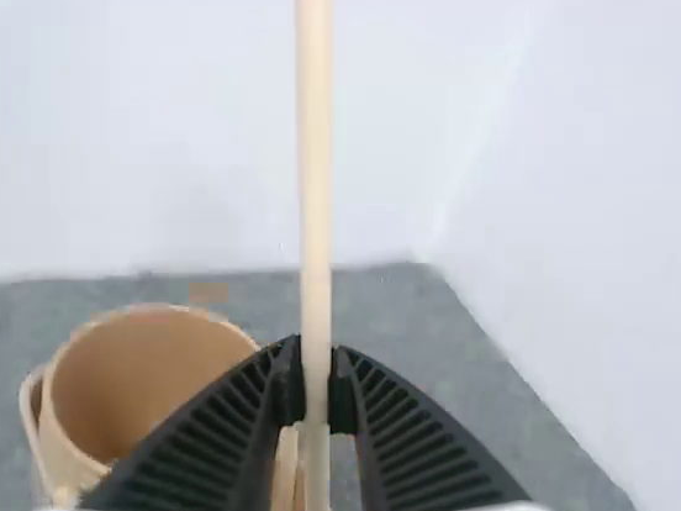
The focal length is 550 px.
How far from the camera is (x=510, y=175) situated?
0.567 m

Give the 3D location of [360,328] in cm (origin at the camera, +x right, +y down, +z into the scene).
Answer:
(1.8, 6.4, 48.6)

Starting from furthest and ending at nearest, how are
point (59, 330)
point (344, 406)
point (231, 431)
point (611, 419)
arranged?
point (611, 419) → point (59, 330) → point (344, 406) → point (231, 431)

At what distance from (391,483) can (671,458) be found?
0.474 meters

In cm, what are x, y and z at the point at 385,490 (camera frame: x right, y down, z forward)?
(0.7, 3.5, 8.5)

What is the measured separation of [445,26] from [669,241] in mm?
263

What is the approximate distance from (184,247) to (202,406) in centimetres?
43.7

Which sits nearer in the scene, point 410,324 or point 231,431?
point 231,431

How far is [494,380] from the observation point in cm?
48.5

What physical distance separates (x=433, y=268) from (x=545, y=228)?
122 millimetres

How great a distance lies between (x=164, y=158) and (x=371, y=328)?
22.8 centimetres

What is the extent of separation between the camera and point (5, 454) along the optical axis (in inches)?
12.73

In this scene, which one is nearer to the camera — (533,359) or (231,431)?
(231,431)

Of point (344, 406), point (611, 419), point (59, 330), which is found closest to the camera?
point (344, 406)

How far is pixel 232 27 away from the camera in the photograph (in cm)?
41.9

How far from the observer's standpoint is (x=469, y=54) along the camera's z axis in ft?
1.721

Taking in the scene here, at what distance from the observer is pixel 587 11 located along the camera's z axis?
1.559 feet

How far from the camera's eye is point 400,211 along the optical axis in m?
0.626

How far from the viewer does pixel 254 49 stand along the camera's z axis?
43.8 centimetres

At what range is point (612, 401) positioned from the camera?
491mm

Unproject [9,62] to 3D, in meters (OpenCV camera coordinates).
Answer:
(-0.220, -0.129, 0.375)

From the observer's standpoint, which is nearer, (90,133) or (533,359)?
(90,133)

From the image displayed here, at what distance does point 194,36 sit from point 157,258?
7.38 inches
